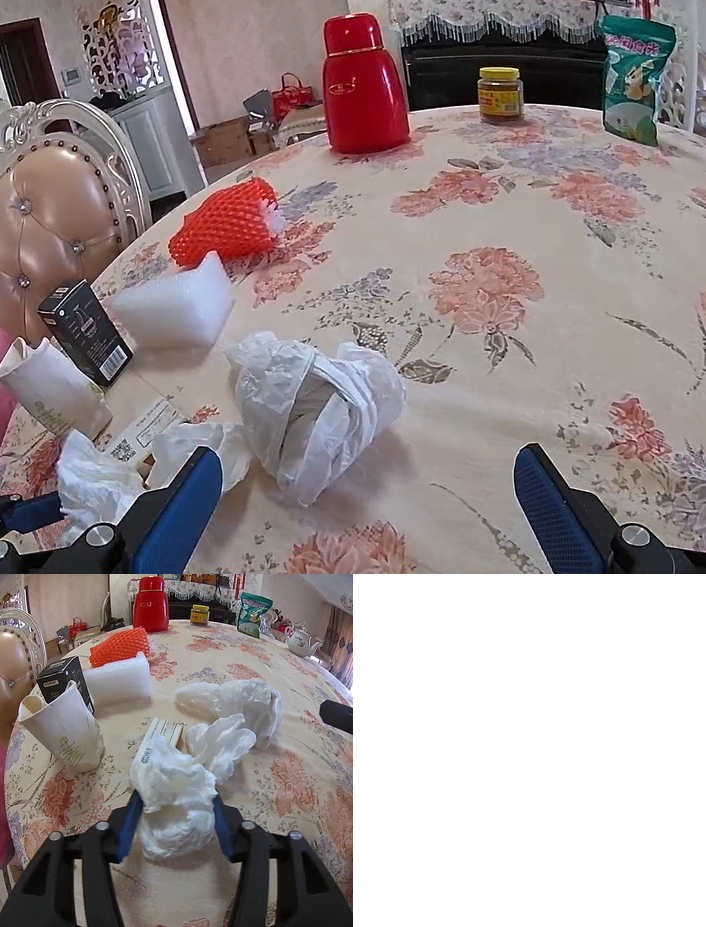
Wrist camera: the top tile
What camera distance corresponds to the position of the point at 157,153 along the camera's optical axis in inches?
113.74

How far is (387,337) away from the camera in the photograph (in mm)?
279

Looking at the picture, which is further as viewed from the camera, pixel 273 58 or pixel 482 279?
pixel 273 58

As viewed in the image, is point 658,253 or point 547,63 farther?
point 547,63

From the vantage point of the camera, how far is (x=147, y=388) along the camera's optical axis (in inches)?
11.01

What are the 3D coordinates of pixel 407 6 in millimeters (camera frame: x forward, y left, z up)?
(1908, -284, 1605)

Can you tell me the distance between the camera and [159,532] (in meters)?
0.07

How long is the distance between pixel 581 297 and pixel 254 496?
0.873 feet

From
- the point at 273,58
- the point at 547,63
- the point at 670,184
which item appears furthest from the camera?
the point at 273,58

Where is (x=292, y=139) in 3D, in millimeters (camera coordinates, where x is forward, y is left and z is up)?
(2847, 439, 1089)

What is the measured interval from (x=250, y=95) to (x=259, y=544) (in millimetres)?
4241

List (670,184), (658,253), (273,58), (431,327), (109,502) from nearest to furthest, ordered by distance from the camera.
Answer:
(109,502), (431,327), (658,253), (670,184), (273,58)

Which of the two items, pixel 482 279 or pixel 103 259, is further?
pixel 103 259

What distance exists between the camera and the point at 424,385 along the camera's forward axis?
0.782 ft

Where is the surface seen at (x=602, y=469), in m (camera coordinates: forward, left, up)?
(0.166, -0.129, -0.090)

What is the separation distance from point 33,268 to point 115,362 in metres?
0.43

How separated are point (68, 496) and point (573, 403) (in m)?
0.28

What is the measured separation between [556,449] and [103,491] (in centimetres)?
23.5

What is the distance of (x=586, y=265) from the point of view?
310 millimetres

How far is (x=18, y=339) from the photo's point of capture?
22.9 cm

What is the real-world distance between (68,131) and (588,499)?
80.8cm

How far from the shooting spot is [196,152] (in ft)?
12.42

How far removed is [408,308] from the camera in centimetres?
30.1
